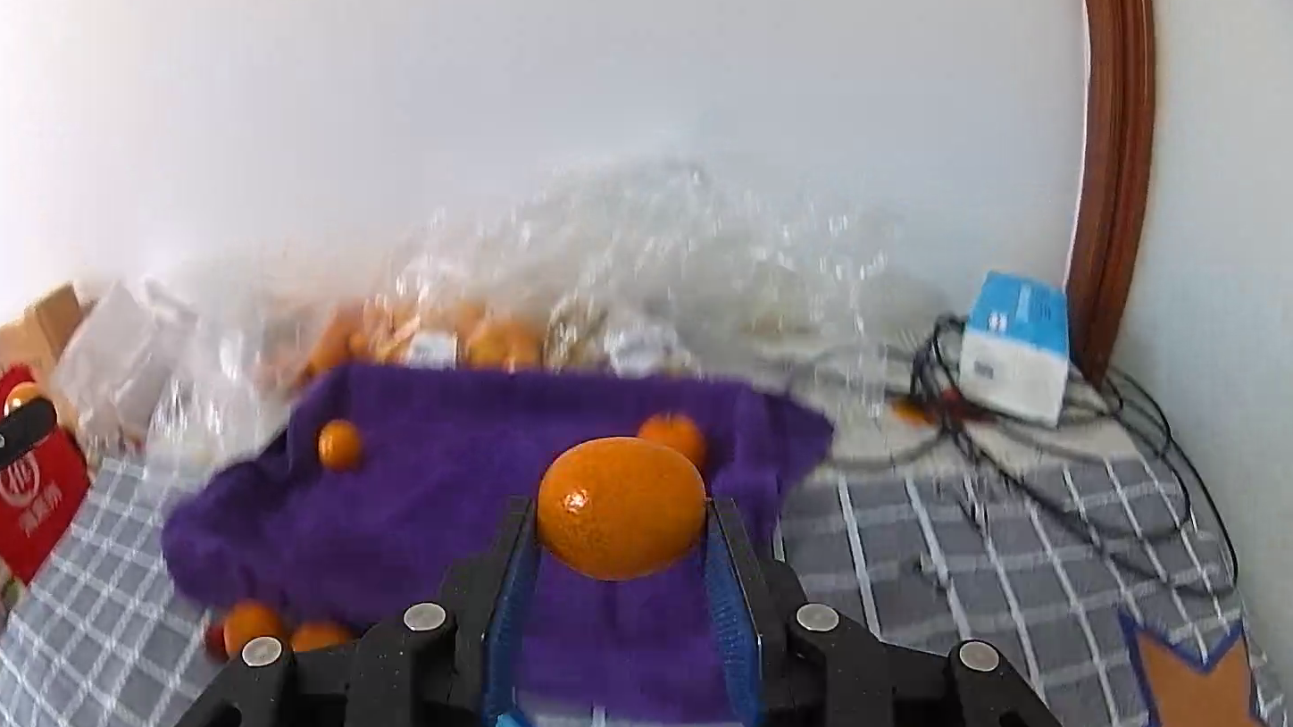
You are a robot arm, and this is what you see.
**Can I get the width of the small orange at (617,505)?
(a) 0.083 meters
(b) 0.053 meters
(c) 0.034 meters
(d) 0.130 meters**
c

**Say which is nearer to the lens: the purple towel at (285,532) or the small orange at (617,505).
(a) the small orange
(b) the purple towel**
a

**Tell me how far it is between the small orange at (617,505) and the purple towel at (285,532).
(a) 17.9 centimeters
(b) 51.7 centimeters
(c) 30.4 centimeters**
c

